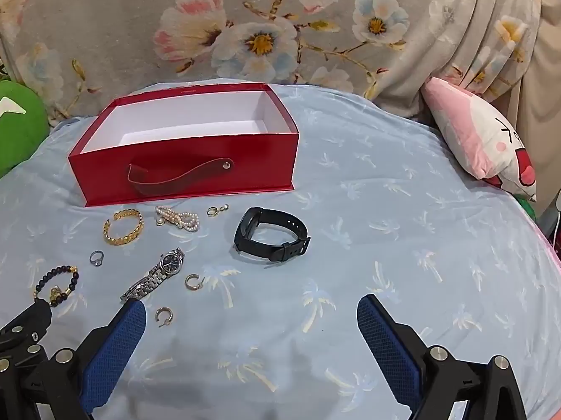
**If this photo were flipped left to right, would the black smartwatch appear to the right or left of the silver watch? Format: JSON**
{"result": "left"}

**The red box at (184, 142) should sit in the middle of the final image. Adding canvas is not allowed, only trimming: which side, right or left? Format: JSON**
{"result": "right"}

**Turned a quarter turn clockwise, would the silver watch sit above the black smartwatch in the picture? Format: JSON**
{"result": "yes"}

